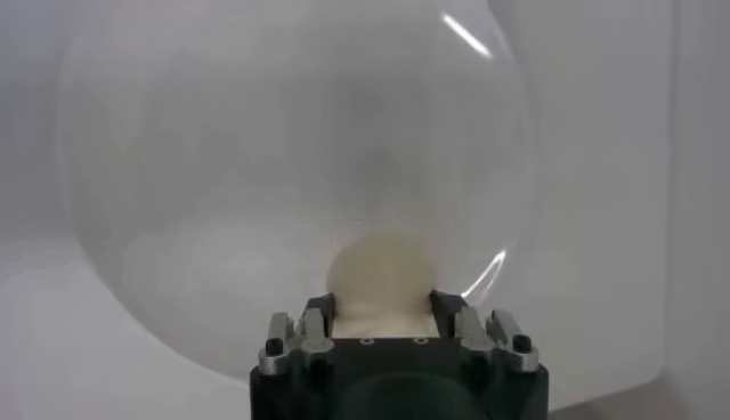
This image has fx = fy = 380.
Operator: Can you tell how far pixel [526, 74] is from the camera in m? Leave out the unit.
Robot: 0.287
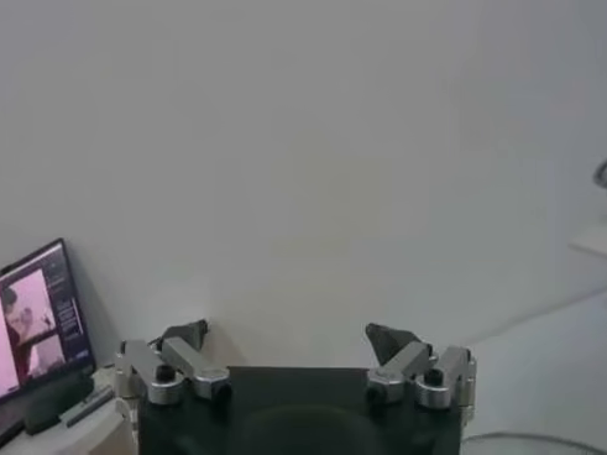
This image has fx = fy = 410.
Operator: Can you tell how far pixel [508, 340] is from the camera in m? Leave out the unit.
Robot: 0.566
